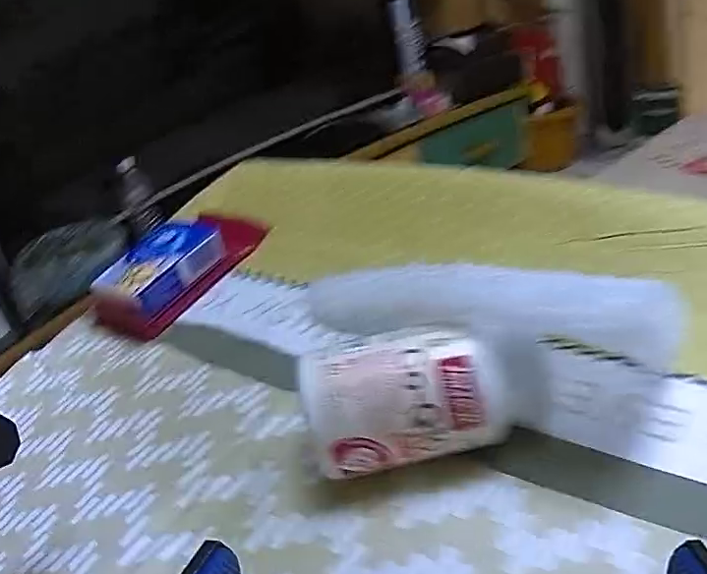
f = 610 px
Prompt: Along the viewing direction, how far away is the spot at pixel (419, 242), in mm?
Response: Around 345 mm.

Prompt: Along the viewing direction, how far away is the toppled white paper cup @ (404, 402), in mm?
Response: Around 195 mm.

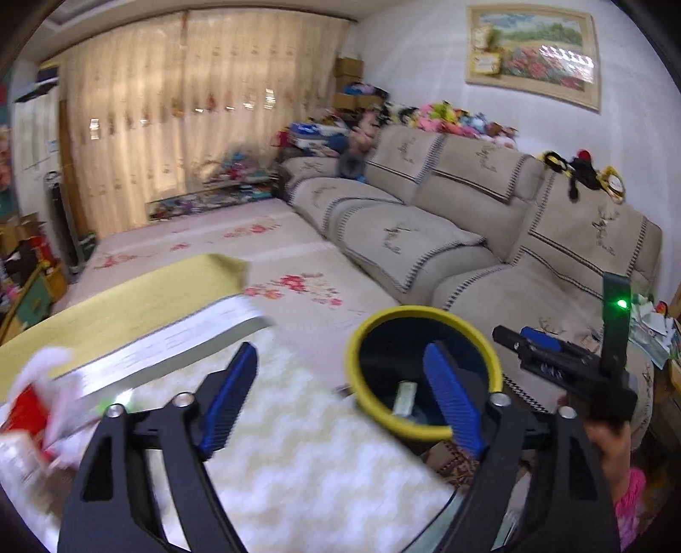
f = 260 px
Prompt: Along the viewing direction, how far away is the spot at pixel (202, 118), in mm?
Response: Around 1970 mm.

Prompt: Along the viewing direction, how far away is the yellow-green runner @ (128, 298), in mm?
Response: Around 297 mm.

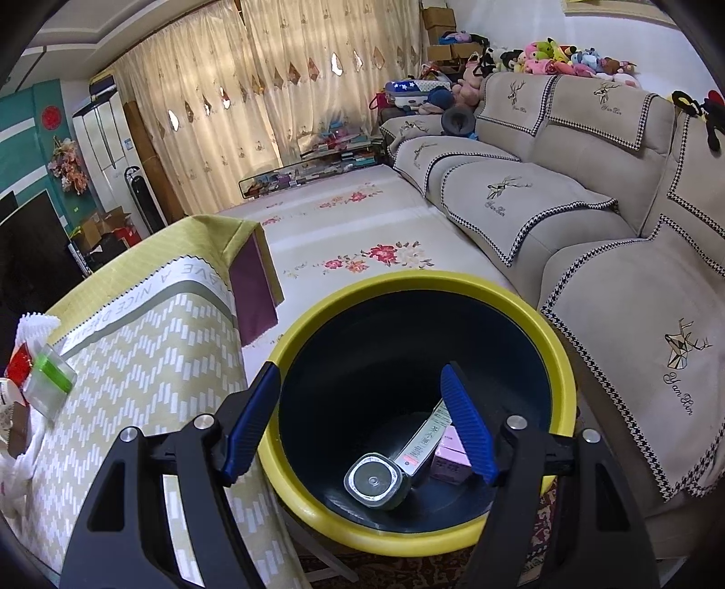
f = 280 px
Prompt: Along the viewing direction, how far away is the spot at pixel (442, 132), in mm?
Response: Around 1568 mm.

Prompt: Along the viewing direction, how far away is the sofa @ (589, 204), in mm?
Response: Around 656 mm.

